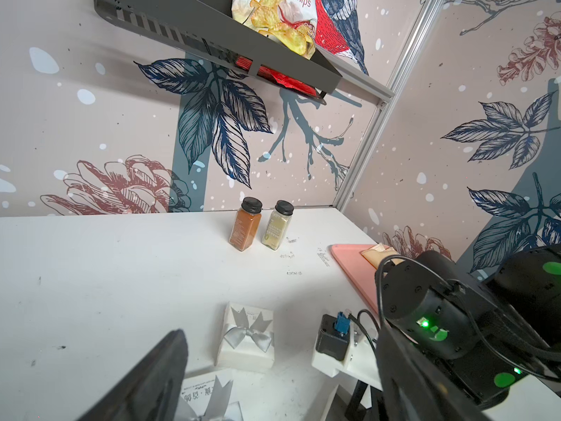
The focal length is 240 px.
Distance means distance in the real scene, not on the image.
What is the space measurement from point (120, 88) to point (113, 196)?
0.205 metres

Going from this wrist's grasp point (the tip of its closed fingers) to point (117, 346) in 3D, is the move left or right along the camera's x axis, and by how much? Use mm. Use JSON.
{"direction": "left", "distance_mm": 204}

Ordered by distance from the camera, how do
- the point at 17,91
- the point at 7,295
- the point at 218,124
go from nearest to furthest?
1. the point at 7,295
2. the point at 17,91
3. the point at 218,124

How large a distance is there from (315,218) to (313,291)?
1.078ft

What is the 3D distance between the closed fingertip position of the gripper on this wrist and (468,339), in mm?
188

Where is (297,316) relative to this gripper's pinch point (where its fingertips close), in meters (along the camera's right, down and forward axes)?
(0.030, 0.132, 0.338)

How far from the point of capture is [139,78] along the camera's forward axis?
427 millimetres

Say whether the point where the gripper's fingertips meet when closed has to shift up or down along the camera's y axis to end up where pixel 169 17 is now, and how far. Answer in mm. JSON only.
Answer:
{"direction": "up", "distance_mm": 269}

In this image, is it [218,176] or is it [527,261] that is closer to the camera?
[527,261]

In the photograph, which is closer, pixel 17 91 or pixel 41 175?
pixel 17 91

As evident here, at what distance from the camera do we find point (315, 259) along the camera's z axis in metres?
0.602

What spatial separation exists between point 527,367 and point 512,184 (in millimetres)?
587

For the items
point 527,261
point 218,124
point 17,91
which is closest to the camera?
point 527,261

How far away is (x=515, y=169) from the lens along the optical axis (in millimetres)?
581

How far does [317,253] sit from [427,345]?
0.424 meters

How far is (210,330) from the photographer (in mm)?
355

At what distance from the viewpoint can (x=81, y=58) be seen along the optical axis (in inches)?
14.66

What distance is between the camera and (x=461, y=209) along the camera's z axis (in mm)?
673

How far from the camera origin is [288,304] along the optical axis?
1.475 feet

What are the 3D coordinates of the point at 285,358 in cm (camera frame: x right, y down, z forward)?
(0.8, 20.9, 36.0)

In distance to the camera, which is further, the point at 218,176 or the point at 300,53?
the point at 218,176

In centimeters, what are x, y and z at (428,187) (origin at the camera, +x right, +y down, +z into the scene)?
(46.2, -6.8, 73.4)

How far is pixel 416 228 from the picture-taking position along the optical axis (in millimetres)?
769

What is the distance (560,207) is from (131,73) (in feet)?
3.052

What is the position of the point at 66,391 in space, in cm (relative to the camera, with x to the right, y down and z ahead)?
(-22.3, 17.6, 24.9)

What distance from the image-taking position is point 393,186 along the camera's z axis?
823 millimetres

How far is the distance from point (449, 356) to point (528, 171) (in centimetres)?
61.7
